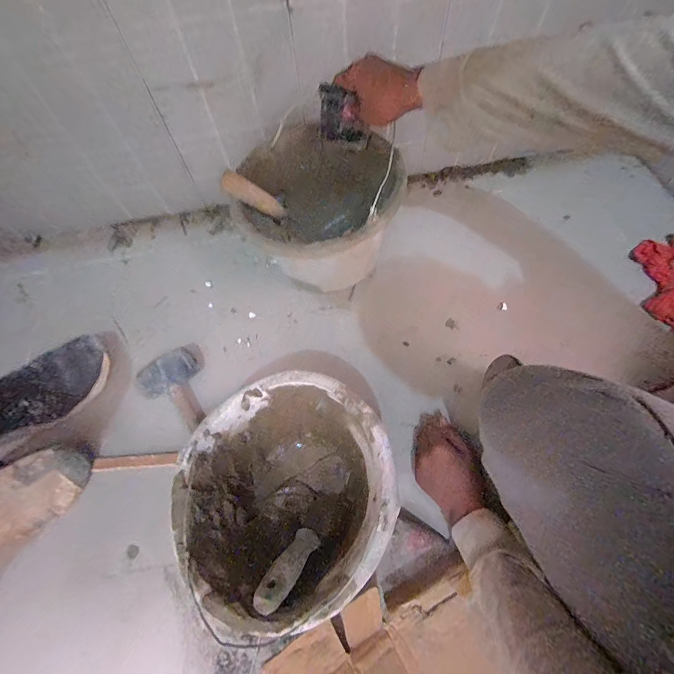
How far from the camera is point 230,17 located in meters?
0.52

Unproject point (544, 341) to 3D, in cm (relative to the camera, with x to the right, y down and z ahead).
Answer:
(37.5, 0.7, 63.0)

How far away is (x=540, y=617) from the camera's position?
0.34 m

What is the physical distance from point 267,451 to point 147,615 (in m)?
0.52

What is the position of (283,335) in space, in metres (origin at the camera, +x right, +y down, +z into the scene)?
(-0.100, -0.003, 0.660)

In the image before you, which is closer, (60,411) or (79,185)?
(60,411)

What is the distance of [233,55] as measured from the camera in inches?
22.02

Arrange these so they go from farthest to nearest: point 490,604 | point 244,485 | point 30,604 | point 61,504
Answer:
point 30,604
point 61,504
point 244,485
point 490,604

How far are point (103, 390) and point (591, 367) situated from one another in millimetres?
835

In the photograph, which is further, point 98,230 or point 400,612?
point 98,230

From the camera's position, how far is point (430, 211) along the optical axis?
0.75 metres

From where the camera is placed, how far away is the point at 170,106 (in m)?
0.62

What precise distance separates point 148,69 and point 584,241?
0.87m

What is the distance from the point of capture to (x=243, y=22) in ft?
1.72

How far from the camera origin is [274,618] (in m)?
0.33

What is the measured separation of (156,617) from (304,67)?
3.574ft

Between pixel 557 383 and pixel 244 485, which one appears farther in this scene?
pixel 244 485

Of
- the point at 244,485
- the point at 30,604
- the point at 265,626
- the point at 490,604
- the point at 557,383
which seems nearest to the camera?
the point at 265,626

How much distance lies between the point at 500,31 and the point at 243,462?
799 millimetres

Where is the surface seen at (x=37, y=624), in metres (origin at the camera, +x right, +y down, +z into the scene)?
(-0.571, 0.548, 0.666)

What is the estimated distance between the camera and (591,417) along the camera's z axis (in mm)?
415

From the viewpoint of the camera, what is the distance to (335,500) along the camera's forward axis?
50.4 centimetres

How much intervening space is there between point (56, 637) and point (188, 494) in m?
0.59
